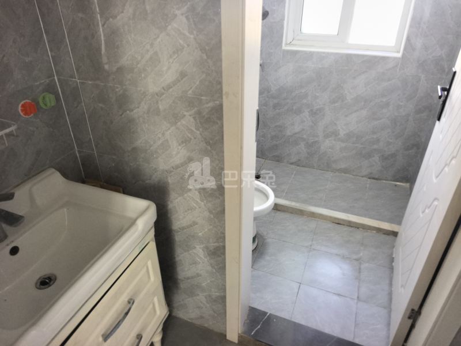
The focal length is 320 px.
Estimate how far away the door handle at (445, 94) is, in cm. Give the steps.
Endpoints: (454, 68), (436, 120)
True size ≈ 25.3 cm
Size in pixels = √((454 − 436)² + (120 − 68)²) = 55 px
Depth = focal length × true size ÷ size in pixels = 320 × 25.3 ÷ 55 = 147.2 cm
